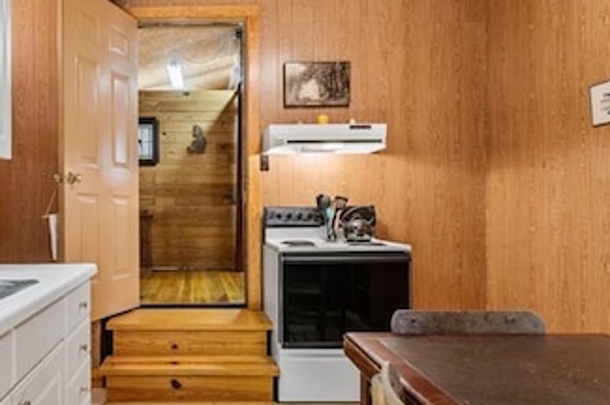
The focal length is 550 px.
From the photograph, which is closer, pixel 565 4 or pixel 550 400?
pixel 550 400

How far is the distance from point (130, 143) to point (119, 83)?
1.33 ft

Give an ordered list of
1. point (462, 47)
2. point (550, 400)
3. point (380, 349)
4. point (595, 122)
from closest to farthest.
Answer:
point (550, 400) → point (380, 349) → point (595, 122) → point (462, 47)

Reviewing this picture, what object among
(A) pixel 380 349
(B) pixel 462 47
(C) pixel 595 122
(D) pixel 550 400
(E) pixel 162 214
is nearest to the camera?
(D) pixel 550 400

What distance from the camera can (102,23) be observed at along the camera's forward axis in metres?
3.19

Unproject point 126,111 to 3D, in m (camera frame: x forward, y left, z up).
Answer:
(3.48, 1.19, 0.61)

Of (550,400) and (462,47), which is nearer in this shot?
(550,400)

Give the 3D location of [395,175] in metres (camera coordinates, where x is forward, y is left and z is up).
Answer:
(4.10, -0.60, 0.19)

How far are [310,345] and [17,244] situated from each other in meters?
1.91

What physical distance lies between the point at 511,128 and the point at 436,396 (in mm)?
3153

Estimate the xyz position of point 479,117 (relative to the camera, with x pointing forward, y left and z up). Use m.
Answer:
(4.26, -1.19, 0.60)

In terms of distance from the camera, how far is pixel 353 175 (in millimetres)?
4029

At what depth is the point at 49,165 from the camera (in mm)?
3202

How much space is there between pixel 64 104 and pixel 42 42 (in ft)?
2.56

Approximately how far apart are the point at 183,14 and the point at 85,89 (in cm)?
112

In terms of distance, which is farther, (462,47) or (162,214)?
(162,214)

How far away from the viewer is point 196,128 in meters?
6.53

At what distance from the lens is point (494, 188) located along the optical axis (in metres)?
4.16

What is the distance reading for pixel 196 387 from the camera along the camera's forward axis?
313 centimetres

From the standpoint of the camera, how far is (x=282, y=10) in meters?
3.96

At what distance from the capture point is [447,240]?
13.8 feet

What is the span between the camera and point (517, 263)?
389 cm

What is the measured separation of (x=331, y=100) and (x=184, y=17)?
46.8 inches
